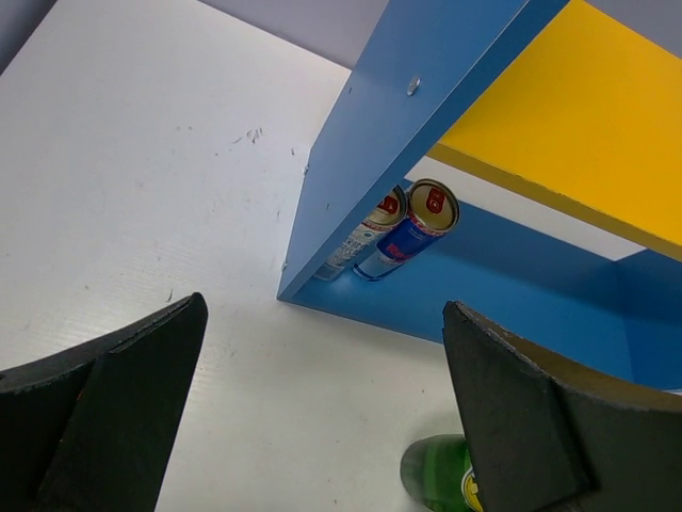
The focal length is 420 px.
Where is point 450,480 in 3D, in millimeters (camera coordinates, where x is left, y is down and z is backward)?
(-91, 182, -340)

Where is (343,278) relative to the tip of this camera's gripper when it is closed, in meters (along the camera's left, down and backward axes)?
(-0.011, 0.004, -0.303)

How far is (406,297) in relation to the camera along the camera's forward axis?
0.476 meters

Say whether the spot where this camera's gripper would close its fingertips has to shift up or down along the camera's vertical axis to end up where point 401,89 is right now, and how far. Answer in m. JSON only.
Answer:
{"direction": "up", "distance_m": 0.114}

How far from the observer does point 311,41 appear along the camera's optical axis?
1.889 feet

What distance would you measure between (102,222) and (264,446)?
0.845 feet

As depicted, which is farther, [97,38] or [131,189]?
[97,38]

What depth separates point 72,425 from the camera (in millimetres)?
76

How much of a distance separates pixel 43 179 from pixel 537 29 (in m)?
0.423

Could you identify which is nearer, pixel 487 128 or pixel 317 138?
pixel 487 128

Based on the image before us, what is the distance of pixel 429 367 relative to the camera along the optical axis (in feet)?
1.528

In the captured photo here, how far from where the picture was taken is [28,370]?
8.1 cm

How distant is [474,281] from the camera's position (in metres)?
0.522

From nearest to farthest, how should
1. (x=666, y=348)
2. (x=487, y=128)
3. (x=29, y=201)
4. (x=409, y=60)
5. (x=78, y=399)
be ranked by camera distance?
(x=78, y=399), (x=487, y=128), (x=409, y=60), (x=29, y=201), (x=666, y=348)

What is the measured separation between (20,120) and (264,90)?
0.853 ft

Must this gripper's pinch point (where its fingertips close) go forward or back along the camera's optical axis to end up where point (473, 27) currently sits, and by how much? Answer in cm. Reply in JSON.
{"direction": "forward", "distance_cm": 2.0}

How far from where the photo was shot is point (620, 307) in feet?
1.990

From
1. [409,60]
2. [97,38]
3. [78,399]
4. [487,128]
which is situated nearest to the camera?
[78,399]

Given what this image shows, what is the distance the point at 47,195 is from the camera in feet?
1.256

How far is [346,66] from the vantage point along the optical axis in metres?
0.608

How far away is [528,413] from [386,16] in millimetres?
332

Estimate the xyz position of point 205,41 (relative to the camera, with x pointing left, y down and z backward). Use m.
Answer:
(0.168, -0.272, -0.517)

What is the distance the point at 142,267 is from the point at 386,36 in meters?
0.292

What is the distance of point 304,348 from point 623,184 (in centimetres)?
30.1

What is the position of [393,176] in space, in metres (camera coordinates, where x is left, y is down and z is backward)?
(-0.029, -0.044, -0.226)

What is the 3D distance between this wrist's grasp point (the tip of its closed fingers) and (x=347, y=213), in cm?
12.9

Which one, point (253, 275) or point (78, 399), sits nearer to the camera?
point (78, 399)
